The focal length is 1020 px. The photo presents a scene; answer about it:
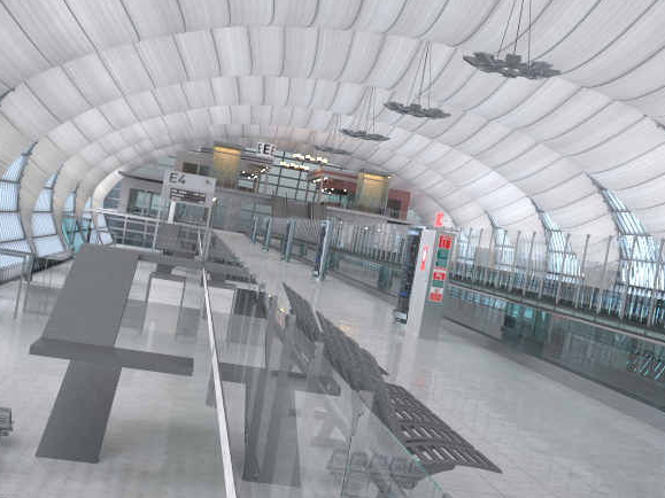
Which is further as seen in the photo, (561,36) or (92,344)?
(561,36)

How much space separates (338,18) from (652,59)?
14761mm

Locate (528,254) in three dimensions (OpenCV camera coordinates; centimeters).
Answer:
(400, 11, 2053)

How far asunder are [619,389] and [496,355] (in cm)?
427

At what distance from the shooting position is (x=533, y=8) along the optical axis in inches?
1758

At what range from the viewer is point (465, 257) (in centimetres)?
2520

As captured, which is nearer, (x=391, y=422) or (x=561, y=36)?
(x=391, y=422)

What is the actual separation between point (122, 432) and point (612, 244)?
681 inches

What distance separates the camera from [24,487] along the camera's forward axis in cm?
2243

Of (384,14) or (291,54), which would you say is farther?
(291,54)

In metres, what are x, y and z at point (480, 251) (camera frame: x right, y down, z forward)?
(3.53, 0.07, 24.05)

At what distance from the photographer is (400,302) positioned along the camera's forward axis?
61.5 ft

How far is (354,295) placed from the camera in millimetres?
26591

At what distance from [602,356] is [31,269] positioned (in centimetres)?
4176

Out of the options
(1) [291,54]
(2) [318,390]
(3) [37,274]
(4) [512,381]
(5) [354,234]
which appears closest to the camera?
(2) [318,390]

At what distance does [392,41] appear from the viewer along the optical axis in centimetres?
6120

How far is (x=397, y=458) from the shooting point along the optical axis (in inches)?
76.7

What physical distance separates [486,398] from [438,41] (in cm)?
4247

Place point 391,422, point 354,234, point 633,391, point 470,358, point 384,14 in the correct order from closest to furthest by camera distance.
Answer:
point 391,422
point 633,391
point 470,358
point 354,234
point 384,14

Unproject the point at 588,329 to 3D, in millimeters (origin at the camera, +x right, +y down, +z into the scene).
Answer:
(3324, 1052, 13025)

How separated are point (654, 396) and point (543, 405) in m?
1.23

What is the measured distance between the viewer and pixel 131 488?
23.6m

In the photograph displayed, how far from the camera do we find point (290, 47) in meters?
62.2
